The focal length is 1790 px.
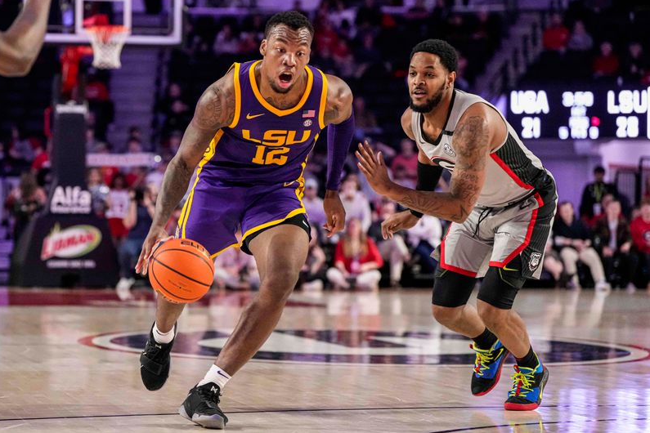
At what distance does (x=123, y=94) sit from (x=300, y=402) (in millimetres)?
28170

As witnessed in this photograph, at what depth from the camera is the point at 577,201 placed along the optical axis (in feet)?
109

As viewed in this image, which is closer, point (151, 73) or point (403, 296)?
point (403, 296)

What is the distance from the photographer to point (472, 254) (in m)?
9.92

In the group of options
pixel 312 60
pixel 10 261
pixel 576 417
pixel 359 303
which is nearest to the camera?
pixel 576 417

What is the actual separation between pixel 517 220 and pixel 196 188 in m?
1.75

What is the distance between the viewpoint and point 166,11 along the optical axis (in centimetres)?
2305

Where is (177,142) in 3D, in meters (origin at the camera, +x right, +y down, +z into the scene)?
(-2.56, -1.28, 30.92)

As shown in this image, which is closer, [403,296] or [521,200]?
[521,200]

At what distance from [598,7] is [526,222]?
28818 millimetres

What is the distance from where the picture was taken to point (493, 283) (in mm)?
9508

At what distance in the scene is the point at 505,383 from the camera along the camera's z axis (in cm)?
1078

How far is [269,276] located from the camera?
337 inches

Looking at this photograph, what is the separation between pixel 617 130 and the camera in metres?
26.6

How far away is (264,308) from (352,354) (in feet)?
15.0

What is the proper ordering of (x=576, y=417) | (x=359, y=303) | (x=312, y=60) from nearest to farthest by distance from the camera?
(x=576, y=417), (x=359, y=303), (x=312, y=60)

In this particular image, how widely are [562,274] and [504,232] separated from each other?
17.7m

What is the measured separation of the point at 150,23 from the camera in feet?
76.0

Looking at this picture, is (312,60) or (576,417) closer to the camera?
(576,417)

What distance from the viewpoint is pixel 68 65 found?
23399mm

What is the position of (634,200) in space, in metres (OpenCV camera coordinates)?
(5.69, -0.29, 32.95)

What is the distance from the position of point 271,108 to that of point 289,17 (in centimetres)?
47

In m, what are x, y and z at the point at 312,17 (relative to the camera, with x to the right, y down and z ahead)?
(-0.26, -4.23, 38.03)
